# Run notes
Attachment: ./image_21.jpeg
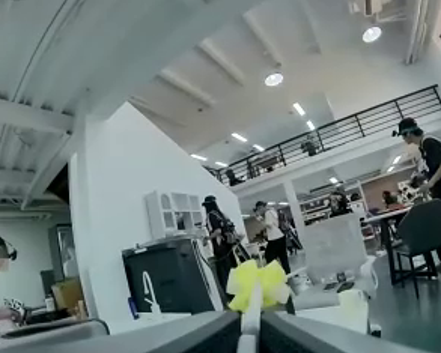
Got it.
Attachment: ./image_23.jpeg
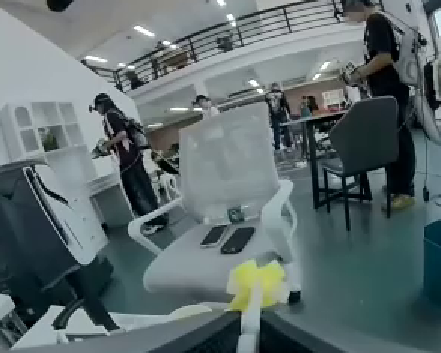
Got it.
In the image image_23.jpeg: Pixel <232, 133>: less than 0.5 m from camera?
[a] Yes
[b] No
[b] No
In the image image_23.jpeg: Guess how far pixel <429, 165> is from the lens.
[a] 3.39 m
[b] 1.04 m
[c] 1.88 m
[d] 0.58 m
[c] 1.88 m
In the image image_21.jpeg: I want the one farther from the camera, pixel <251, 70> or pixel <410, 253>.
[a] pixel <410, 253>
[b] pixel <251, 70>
[b] pixel <251, 70>
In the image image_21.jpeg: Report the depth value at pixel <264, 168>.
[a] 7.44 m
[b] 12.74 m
[a] 7.44 m
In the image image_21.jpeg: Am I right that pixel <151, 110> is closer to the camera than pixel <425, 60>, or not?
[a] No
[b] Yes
[a] No
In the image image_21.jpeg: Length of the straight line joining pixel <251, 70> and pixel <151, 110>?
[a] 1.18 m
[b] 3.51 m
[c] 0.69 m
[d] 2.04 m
[b] 3.51 m
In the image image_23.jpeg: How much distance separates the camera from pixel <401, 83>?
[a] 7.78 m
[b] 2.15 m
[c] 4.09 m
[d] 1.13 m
[d] 1.13 m
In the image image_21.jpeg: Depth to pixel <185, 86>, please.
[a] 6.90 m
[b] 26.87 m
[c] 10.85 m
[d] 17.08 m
[a] 6.90 m
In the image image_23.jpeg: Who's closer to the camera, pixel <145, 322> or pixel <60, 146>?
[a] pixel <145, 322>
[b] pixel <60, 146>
[a] pixel <145, 322>
